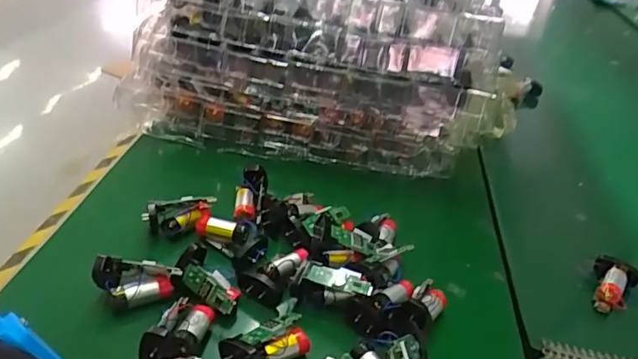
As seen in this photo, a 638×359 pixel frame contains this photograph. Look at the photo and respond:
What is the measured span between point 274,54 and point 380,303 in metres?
0.218

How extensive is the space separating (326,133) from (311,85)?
0.047 meters

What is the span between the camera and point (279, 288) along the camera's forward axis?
352 millimetres

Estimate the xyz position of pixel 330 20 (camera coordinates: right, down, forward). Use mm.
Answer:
(9, -126, 419)

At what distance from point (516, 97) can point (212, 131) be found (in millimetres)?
380

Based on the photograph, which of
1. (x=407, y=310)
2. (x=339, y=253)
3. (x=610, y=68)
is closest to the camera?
(x=407, y=310)

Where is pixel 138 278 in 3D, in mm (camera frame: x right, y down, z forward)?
(-117, 64, 344)

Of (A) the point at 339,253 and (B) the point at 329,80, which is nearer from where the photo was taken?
(A) the point at 339,253

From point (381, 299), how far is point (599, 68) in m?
0.792

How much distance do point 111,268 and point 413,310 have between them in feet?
0.632

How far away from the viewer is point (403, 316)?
1.117 feet

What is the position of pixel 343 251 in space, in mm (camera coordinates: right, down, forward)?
(18, 53, 391)

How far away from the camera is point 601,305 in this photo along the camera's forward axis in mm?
405

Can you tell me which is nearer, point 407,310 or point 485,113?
point 407,310

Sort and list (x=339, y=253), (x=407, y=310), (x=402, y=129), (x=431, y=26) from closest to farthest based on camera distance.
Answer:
(x=407, y=310) → (x=339, y=253) → (x=431, y=26) → (x=402, y=129)

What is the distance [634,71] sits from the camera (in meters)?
0.946

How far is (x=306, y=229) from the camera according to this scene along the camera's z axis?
403 millimetres

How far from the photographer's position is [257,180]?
44.3cm

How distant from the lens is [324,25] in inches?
16.73

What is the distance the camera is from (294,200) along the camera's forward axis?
427 mm

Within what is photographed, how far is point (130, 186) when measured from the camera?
51.4 cm

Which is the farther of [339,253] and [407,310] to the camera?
[339,253]

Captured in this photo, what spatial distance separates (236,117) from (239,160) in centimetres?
4.6
